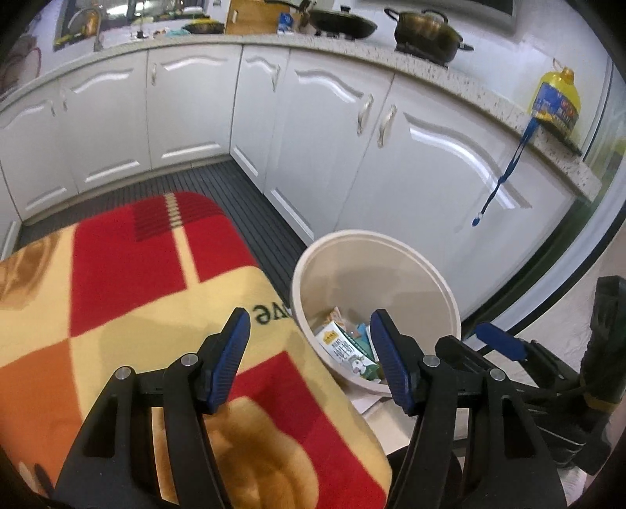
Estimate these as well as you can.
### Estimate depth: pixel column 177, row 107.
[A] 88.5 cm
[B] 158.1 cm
[A] 88.5 cm

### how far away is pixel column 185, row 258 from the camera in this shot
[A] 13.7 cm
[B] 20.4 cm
[B] 20.4 cm

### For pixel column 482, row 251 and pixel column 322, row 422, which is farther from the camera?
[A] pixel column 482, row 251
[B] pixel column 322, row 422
[A] pixel column 482, row 251

